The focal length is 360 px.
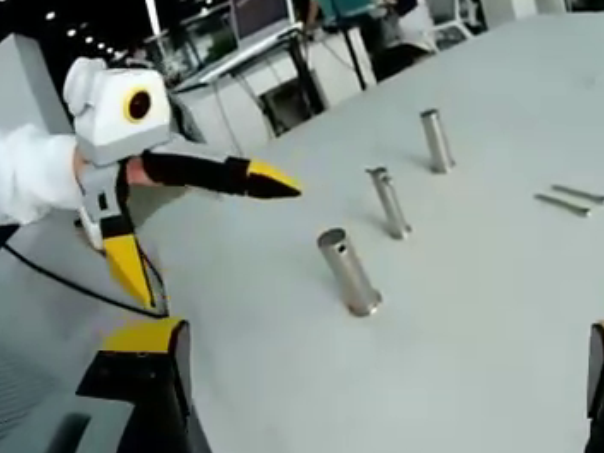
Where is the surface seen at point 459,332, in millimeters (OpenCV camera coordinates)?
(91, 67, 198)

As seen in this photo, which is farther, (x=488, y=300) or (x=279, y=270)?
(x=279, y=270)

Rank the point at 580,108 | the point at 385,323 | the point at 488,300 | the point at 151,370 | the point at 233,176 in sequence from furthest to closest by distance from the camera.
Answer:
the point at 580,108 > the point at 233,176 > the point at 385,323 > the point at 488,300 > the point at 151,370

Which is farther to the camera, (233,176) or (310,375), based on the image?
(233,176)

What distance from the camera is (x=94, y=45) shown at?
4107 millimetres

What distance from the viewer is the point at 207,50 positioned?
4.357 m

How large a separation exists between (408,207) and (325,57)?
201.1 cm

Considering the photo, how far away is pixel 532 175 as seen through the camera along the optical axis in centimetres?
27.5

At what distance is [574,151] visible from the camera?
269 millimetres

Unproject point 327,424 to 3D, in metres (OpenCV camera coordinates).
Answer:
(0.009, 0.116, 0.188)

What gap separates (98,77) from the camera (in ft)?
0.739

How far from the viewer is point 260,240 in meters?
0.389

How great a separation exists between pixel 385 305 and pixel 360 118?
407mm

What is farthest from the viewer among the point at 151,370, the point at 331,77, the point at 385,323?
the point at 331,77

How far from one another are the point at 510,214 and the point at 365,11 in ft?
6.097

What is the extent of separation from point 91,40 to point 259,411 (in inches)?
219.63

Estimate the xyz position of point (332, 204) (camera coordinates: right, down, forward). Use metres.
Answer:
(0.033, -0.024, 0.386)

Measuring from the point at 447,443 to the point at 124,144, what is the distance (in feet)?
0.922

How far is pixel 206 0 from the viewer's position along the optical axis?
4.132 metres

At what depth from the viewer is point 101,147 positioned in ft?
0.762

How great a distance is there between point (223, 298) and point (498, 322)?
0.770 ft

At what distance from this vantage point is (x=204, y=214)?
1.671ft

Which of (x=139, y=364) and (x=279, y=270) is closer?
(x=139, y=364)
